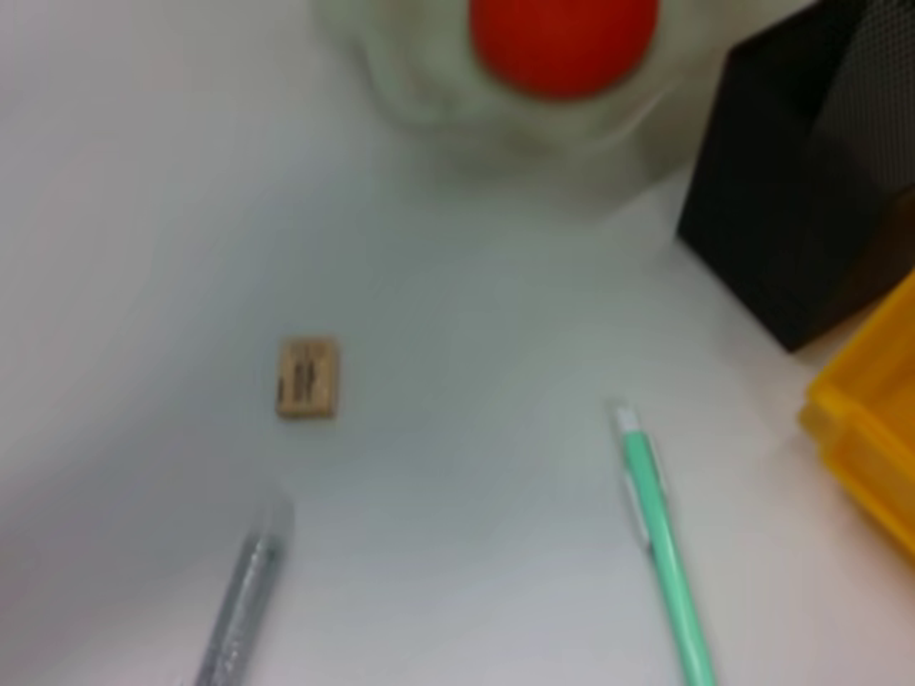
Query: Can you tell how far the glue stick near (242,592) is from the camera?
Result: 31.4 centimeters
Query: What gripper opening do I need for the eraser near (309,376)?
Result: 2.4 centimeters
Query: Roughly how far is the glue stick near (242,592) from the eraser near (309,376) in the actual scene?
Result: 8.3 centimeters
